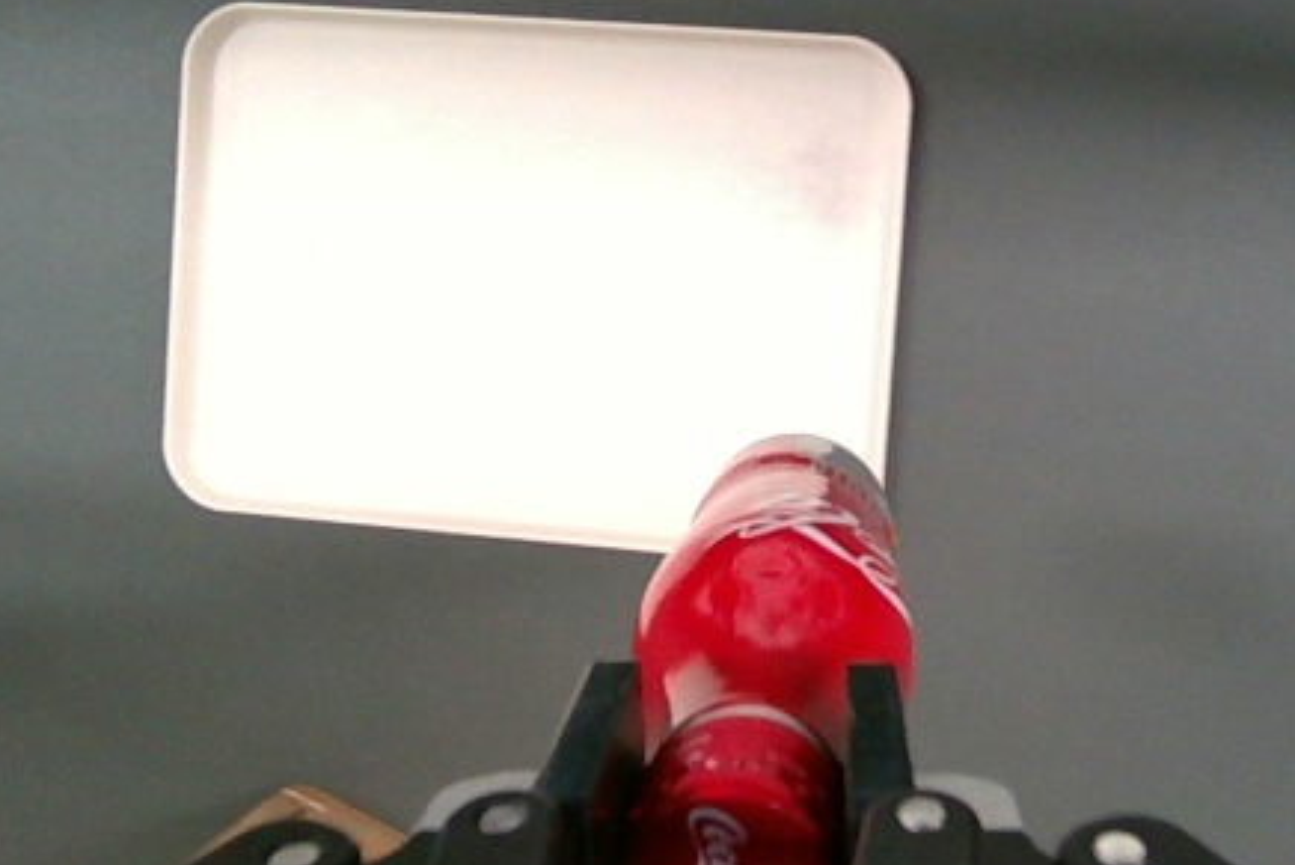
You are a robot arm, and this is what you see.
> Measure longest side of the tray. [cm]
38.1 centimetres
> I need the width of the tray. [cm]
26.7 centimetres
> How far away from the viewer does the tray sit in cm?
59.6 centimetres
